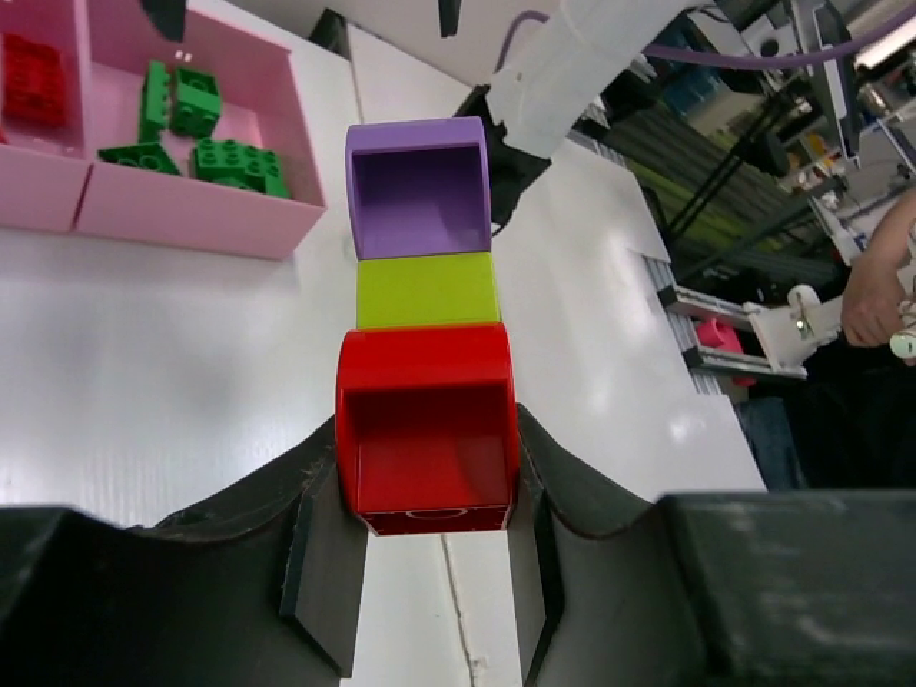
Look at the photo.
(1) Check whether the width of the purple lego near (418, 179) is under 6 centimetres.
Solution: Yes
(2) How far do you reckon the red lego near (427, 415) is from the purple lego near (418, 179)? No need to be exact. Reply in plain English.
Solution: Approximately 6 centimetres.
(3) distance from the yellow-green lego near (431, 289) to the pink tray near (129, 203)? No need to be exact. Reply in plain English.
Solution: Somewhere around 31 centimetres.
